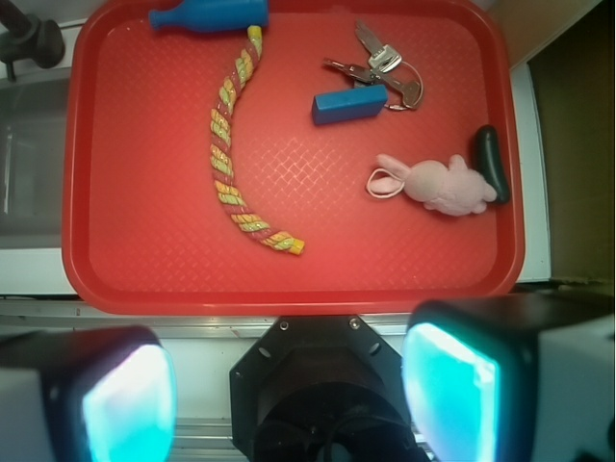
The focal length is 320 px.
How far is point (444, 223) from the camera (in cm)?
28.8
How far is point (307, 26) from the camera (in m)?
0.296
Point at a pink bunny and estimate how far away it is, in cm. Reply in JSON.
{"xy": [438, 184], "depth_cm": 25.6}
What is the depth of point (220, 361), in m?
0.282
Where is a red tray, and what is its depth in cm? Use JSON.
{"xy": [290, 290], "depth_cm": 28.2}
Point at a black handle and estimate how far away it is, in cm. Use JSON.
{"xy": [491, 162], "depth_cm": 27.0}
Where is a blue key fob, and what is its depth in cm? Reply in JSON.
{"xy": [348, 105], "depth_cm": 26.2}
